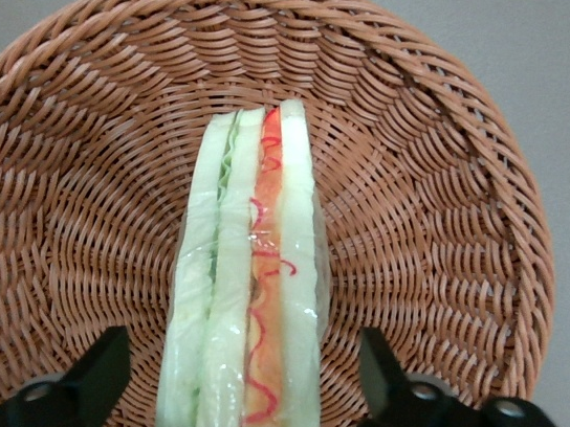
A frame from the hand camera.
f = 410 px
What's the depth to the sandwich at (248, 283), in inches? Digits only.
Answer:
5.2
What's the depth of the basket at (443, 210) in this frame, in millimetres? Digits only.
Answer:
209
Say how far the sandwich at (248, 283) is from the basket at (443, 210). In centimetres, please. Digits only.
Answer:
12.4
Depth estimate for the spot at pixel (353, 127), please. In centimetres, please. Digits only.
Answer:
21.3
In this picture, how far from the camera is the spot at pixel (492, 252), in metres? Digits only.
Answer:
0.190
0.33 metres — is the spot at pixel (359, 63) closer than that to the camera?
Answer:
yes
